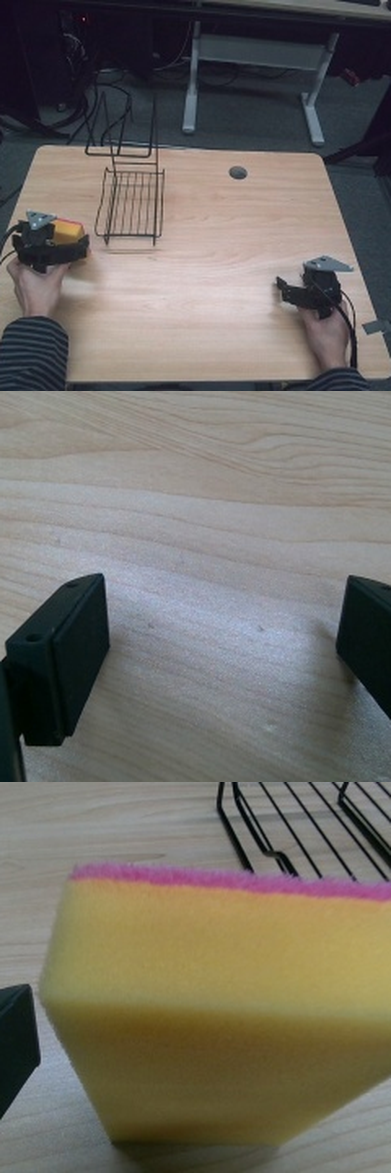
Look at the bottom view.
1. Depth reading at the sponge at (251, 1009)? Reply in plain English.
About 2.0 inches.
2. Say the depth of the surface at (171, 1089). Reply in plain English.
Its depth is about 3.1 inches.
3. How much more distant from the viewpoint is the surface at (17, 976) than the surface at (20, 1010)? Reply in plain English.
Just about 3.7 inches.
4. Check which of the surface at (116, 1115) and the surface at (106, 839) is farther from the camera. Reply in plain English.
The more distant is the surface at (106, 839).
